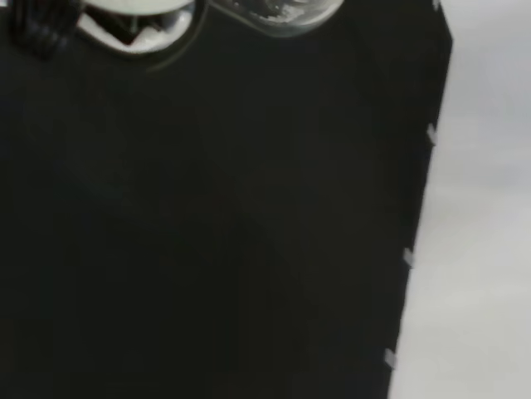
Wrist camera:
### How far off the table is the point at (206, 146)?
0 millimeters

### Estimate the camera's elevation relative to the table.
309 millimeters

